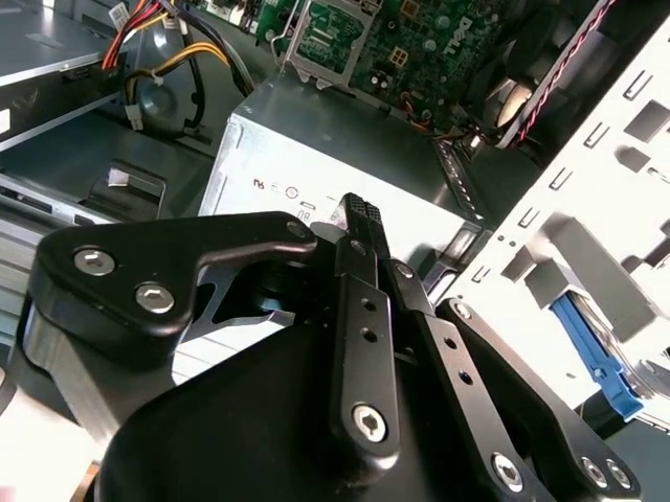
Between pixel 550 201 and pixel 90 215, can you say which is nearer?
pixel 550 201

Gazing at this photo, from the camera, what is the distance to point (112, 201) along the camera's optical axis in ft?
0.72

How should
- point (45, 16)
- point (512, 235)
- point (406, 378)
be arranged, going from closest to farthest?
point (406, 378)
point (512, 235)
point (45, 16)

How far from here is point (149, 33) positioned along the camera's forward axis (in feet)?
1.01

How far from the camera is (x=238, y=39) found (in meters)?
0.31

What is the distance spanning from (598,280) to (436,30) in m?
0.23

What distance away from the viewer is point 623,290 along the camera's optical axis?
0.973ft

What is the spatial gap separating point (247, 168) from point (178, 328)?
0.15m

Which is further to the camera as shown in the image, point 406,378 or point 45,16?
point 45,16

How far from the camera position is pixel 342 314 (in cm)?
8.6

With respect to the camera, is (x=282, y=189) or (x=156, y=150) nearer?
(x=282, y=189)

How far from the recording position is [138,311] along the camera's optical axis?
0.222ft

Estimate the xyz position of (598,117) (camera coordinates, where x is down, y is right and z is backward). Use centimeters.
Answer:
(-5.4, 10.9, -16.9)

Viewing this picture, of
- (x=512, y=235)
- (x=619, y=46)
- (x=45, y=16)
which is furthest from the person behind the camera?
(x=45, y=16)

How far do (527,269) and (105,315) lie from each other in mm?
366

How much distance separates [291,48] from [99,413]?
0.895ft

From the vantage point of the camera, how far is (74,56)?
0.837 ft

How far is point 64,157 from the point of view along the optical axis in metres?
0.28

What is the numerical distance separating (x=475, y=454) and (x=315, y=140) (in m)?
0.17

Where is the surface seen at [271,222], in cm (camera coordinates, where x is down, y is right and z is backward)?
(-0.7, -1.7, -11.1)

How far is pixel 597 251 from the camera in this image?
338 millimetres

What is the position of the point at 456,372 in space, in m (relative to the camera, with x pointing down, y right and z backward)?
(0.025, 0.025, -0.083)

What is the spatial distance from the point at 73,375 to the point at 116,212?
17.3 cm
